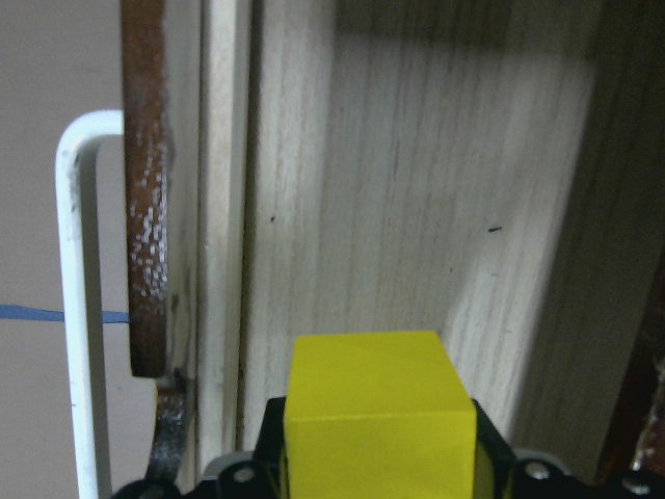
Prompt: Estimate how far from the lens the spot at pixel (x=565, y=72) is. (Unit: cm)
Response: The spot at pixel (x=565, y=72) sits about 17.7 cm away.

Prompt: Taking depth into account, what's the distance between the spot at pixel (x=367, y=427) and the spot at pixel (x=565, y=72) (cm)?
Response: Just about 14.5 cm.

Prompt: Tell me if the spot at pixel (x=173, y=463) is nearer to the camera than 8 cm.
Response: Nope.

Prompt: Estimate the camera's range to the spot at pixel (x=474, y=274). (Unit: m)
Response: About 0.198 m from the camera.

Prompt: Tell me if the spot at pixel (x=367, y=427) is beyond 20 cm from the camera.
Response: Nope.

